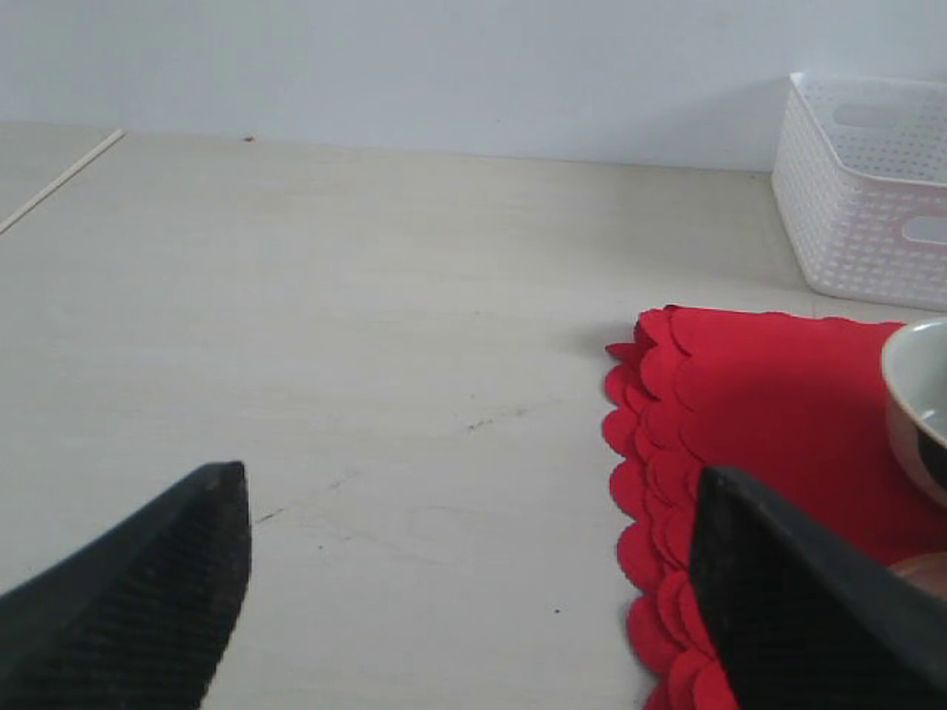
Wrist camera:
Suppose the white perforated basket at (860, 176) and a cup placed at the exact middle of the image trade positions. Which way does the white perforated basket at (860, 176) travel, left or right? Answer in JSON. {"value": "left"}
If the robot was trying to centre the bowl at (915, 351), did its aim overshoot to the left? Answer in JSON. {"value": "yes"}
